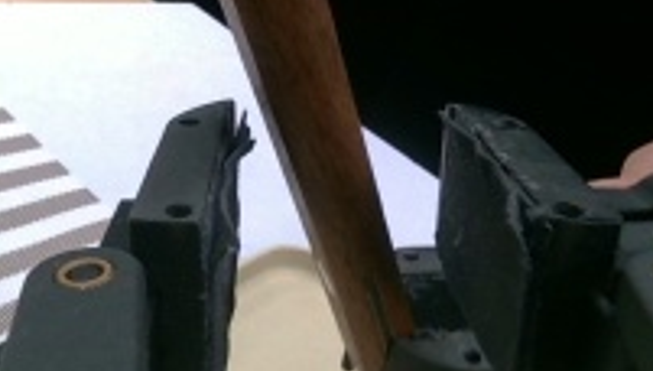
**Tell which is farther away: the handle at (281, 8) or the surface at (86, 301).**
the handle at (281, 8)

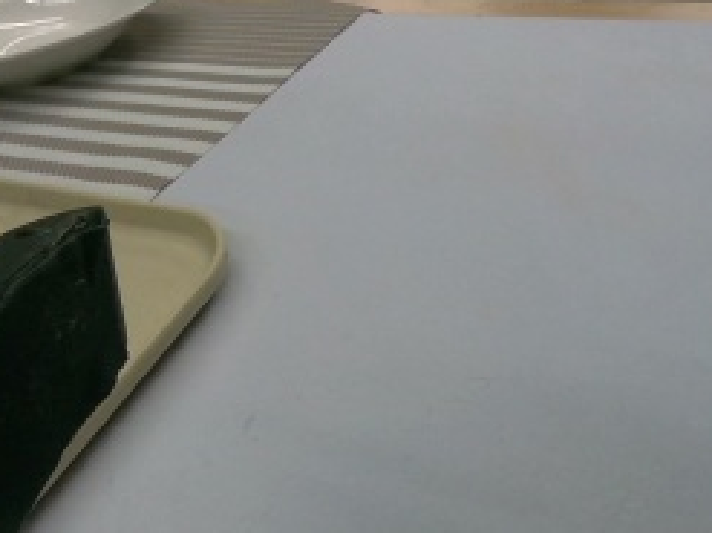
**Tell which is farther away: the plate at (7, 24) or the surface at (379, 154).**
the plate at (7, 24)

